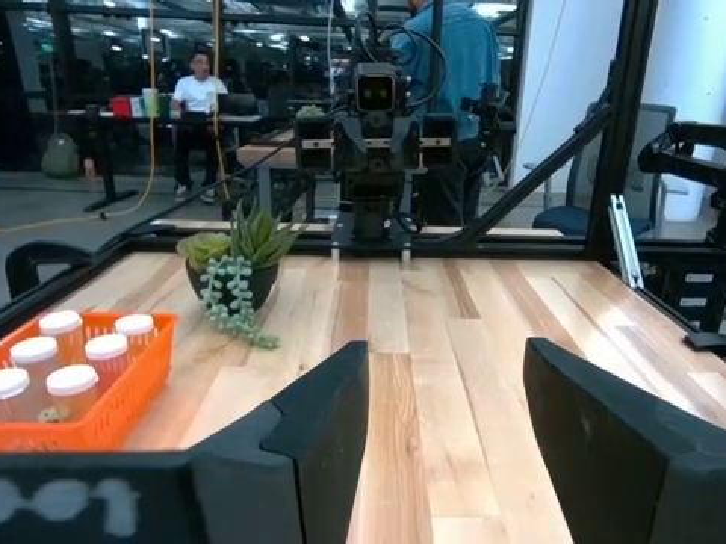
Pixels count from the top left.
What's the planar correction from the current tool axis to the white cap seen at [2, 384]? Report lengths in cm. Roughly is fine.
left 26 and down 11
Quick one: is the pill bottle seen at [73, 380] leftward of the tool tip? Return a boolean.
true
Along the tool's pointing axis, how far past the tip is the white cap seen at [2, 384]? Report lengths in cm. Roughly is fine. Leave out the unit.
16
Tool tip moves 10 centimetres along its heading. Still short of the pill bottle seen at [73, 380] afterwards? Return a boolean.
true
